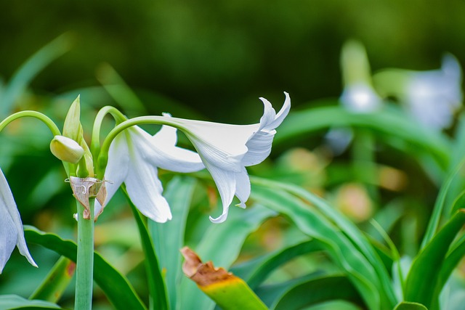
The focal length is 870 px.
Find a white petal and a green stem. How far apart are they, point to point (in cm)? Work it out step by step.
White petal: at (115, 168), depth ≈ 58.0 cm
Green stem: at (130, 124), depth ≈ 53.1 cm
Difference across the image ≈ 3.2 cm
Depth difference = 58.0 - 53.1 = 4.9 cm
Distance = √(difference across the image² + depth difference²) = √(3.2² + 4.9²) = 5.9 cm
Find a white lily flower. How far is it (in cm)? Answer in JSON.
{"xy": [233, 150], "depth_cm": 53.5}
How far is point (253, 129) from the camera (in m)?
0.540
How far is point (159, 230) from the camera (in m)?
0.701
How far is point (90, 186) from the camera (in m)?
0.525
